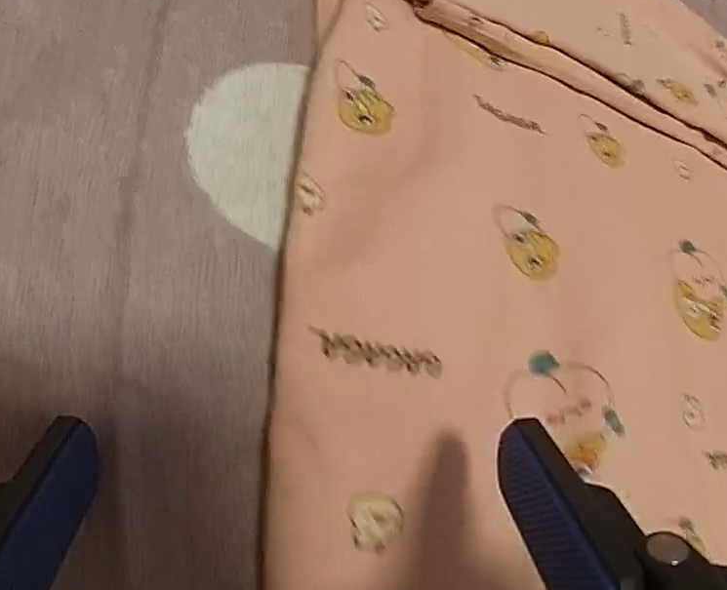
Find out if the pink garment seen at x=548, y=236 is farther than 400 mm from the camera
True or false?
false
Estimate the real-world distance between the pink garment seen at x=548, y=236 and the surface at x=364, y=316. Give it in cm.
I get 8 cm.
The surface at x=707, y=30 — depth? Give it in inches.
About 15 in from the camera.
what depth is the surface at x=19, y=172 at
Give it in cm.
I'd say 13 cm.
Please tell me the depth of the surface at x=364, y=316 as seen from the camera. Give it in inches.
Its depth is about 6 in.
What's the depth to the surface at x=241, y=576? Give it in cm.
Maybe 11 cm.
